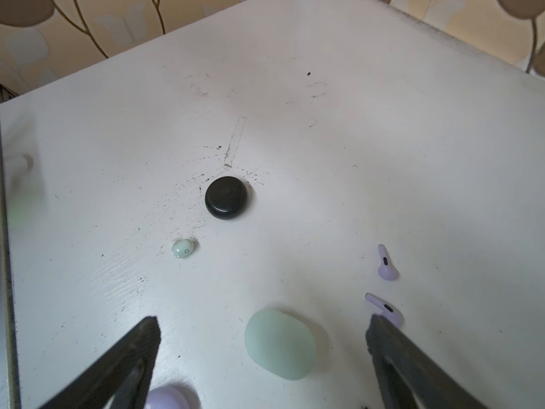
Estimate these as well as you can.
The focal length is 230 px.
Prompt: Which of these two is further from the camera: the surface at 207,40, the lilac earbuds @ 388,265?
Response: The more distant is the surface at 207,40.

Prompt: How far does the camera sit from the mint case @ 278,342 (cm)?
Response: The camera is 20.9 centimeters from the mint case @ 278,342.

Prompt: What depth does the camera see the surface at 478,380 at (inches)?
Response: 7.7 inches from the camera.

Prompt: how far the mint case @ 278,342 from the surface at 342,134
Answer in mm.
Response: Approximately 244 millimeters.

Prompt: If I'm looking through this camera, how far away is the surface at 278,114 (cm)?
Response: The depth is 33.3 centimeters.

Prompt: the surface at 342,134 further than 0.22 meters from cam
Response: yes

